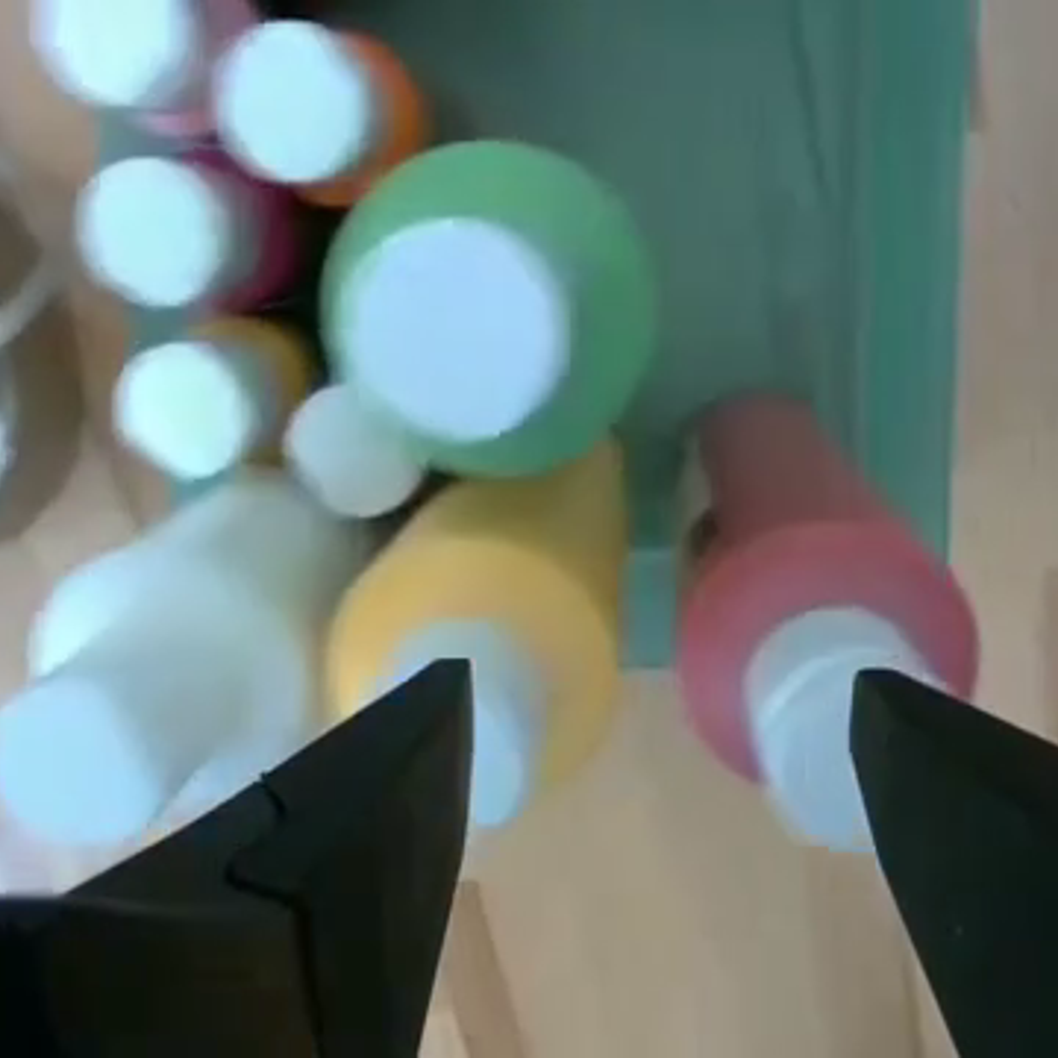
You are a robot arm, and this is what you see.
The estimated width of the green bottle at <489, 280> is 5 cm.
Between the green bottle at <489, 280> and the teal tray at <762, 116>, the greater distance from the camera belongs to the teal tray.
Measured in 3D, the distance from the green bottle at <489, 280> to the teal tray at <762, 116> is 17 cm.
